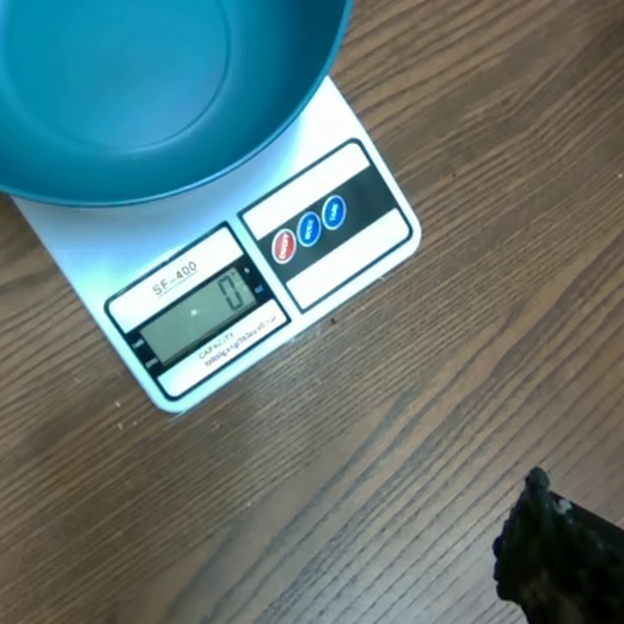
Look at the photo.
The white scale seen at (210, 297) sits 0.167 metres from the gripper's fingertips.
The sideways correction needed to align the end effector with the bright blue bowl seen at (91, 87) is 0.066 metres to the left.
Looking down the gripper's axis, the fingertips are behind the bright blue bowl seen at (91, 87) by 0.182 metres.
